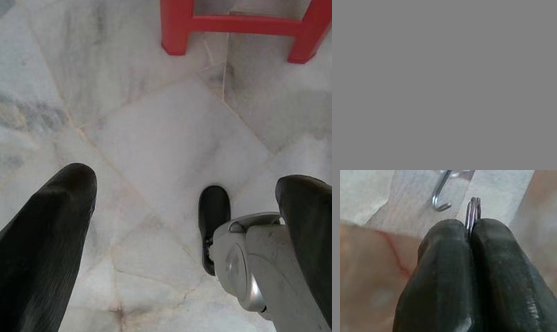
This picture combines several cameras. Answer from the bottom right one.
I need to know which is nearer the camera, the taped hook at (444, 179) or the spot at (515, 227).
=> the taped hook at (444, 179)
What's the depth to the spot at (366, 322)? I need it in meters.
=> 0.150 m
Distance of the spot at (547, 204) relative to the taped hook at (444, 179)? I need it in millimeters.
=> 59 mm
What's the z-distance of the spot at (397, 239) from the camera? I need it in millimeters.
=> 130 mm
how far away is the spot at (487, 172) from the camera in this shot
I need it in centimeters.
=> 12.8 cm
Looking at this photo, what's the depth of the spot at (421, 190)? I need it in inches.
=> 4.7 in
